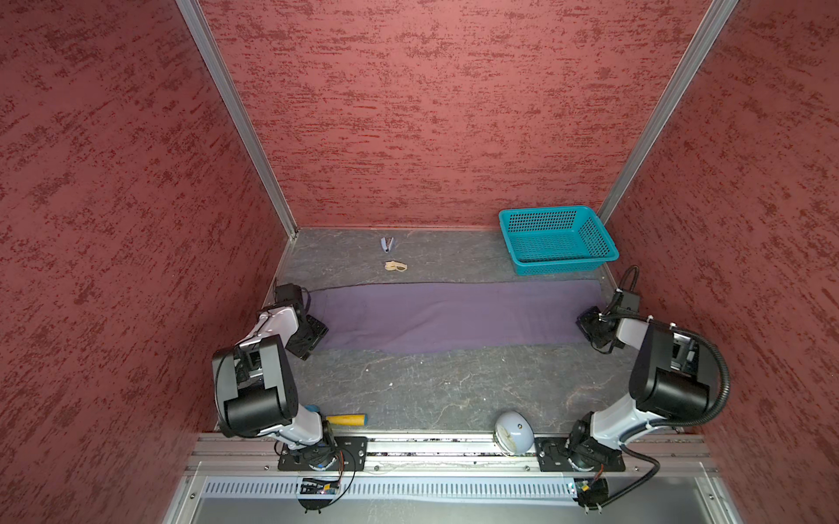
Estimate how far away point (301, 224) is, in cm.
126.5
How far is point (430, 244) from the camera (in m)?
1.202
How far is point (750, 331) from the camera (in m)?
0.668
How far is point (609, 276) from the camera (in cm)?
117.3
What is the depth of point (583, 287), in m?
1.073
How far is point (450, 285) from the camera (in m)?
1.100
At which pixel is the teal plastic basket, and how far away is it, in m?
(556, 238), 1.214 m
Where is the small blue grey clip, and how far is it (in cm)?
(386, 243), 117.1 cm
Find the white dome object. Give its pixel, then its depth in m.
(512, 429), 0.716 m
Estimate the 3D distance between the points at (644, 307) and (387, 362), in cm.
81.6
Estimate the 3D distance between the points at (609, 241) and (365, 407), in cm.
93.0
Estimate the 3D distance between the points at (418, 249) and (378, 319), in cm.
32.7
